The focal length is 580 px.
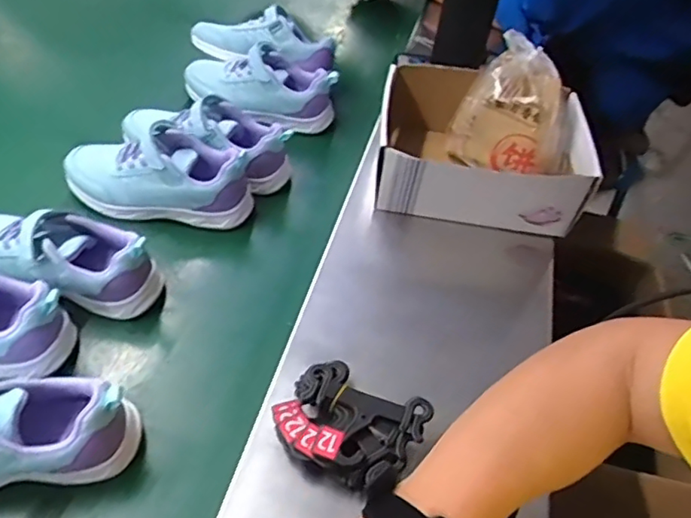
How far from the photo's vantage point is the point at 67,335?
1.676ft

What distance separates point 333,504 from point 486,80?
1.647ft

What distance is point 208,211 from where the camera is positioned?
62.7 cm

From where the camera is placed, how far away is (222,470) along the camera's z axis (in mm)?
481

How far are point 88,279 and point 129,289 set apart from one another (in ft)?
0.12

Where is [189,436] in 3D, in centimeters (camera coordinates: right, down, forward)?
(-13.2, 15.0, 48.7)

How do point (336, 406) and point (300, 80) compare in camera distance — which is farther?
point (300, 80)

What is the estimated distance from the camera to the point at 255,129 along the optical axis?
2.284 feet

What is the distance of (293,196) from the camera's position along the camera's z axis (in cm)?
71.5

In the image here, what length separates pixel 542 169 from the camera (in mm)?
696

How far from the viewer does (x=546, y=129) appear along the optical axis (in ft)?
2.18

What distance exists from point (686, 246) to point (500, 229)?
1427 mm

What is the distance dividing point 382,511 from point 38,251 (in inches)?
14.51

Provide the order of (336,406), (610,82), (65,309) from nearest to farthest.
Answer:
(336,406) < (65,309) < (610,82)

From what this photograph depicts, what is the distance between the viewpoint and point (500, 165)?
697 mm

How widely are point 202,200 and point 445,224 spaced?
27.3 centimetres

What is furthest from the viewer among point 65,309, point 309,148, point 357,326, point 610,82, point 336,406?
point 610,82

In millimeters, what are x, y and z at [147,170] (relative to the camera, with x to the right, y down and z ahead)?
(-208, -93, 603)

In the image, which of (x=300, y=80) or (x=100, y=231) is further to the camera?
(x=300, y=80)

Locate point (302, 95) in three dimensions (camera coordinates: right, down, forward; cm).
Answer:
(-5.6, -21.5, 76.1)

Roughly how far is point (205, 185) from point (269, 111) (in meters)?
0.21

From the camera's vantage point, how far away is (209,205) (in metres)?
0.62

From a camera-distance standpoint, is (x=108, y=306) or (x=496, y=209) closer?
(x=108, y=306)
